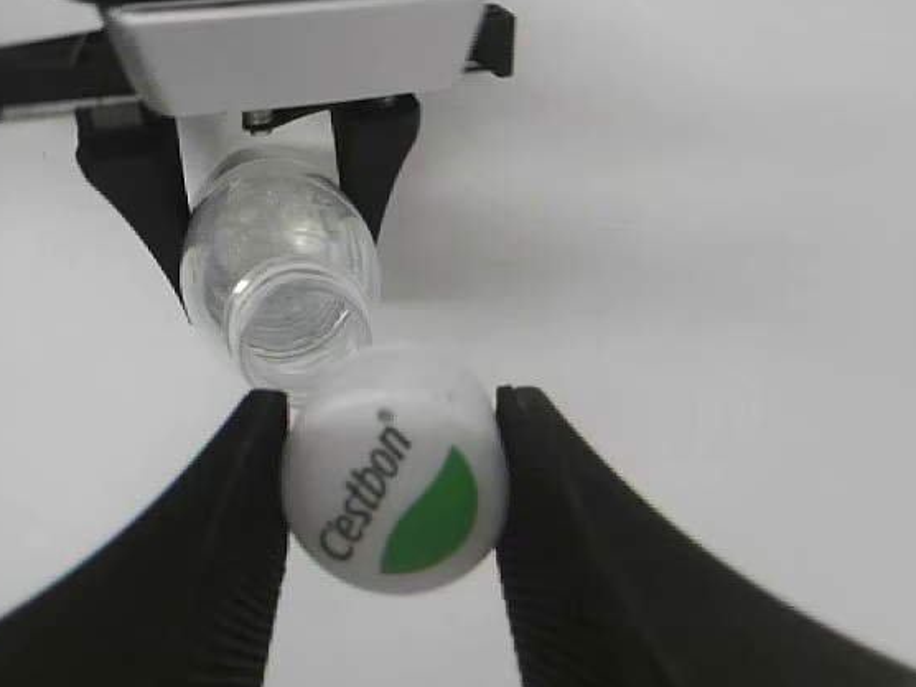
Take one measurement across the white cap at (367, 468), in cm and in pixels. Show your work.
Real size ≈ 2.9 cm
Opposite edges: (284, 464), (507, 477)
Size in the image = √((507 - 284)² + (477 - 464)²) = 223 px
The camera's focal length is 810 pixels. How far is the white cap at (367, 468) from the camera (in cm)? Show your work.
Depth = focal length · real size / size in the image = 810 · 2.9 / 223 = 10.5 cm
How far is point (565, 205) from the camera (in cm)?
35.4
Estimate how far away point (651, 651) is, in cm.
6.1
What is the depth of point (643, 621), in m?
0.066
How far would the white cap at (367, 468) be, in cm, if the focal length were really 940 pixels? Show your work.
Depth = focal length · real size / size in the image = 940 · 2.9 / 223 = 12.2 cm
